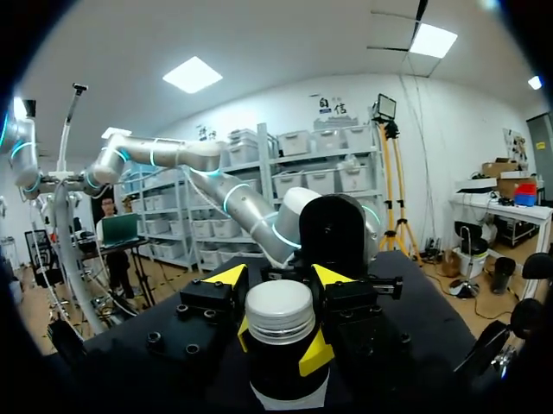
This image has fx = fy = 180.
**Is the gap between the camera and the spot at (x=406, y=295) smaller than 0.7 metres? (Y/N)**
Y.

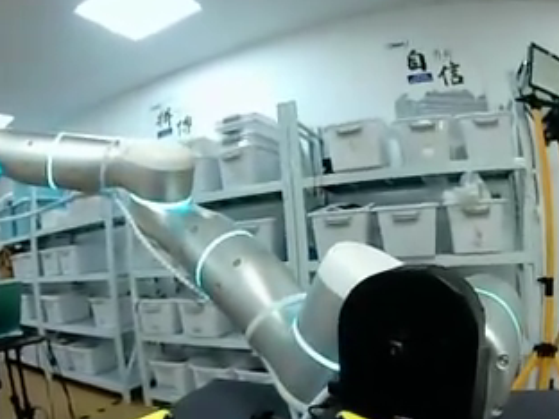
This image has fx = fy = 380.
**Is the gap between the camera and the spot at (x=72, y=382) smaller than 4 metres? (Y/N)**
Y.

